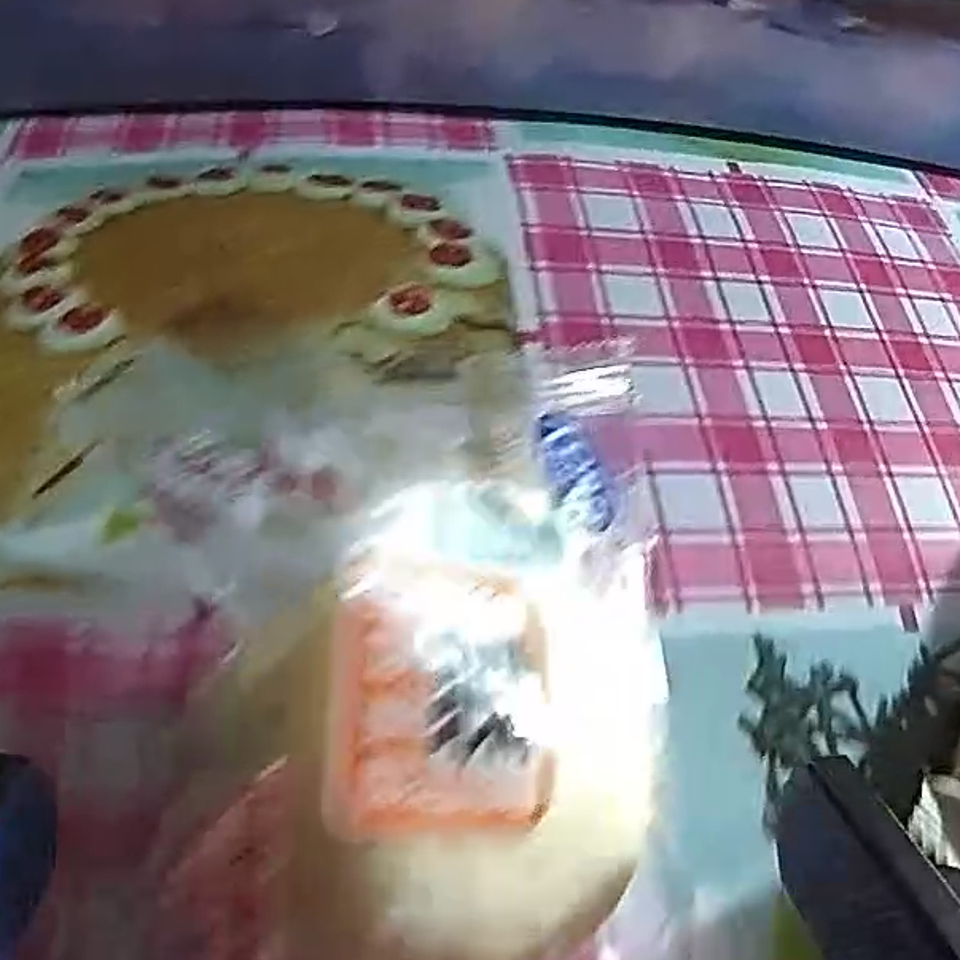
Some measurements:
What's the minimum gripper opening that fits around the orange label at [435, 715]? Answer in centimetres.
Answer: 2.3 cm.
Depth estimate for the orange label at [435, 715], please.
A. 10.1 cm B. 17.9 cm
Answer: A
